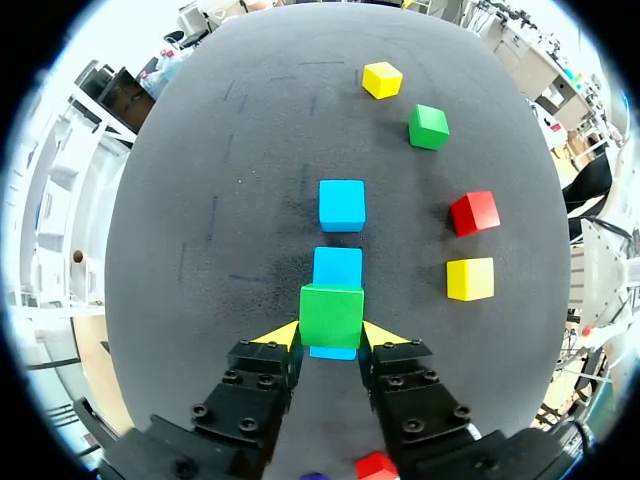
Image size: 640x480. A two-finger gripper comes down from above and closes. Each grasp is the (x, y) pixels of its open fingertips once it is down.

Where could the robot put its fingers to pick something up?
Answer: [[307, 211], [375, 212]]

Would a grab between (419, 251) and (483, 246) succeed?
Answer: No

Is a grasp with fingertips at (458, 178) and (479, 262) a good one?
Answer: No

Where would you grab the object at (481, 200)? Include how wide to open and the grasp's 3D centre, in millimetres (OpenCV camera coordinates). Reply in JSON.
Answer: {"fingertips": [[452, 186], [489, 239]], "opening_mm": 60, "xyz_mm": [128, -28, 156]}

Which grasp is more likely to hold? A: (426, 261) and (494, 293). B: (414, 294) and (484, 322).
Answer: A

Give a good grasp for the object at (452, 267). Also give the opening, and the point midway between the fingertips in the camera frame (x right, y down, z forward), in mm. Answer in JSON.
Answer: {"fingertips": [[436, 244], [487, 308]], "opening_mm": 81, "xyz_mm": [113, 28, 149]}

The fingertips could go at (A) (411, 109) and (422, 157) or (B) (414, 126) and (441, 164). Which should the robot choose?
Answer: A

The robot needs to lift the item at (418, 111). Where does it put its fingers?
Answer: [[387, 126], [458, 144]]

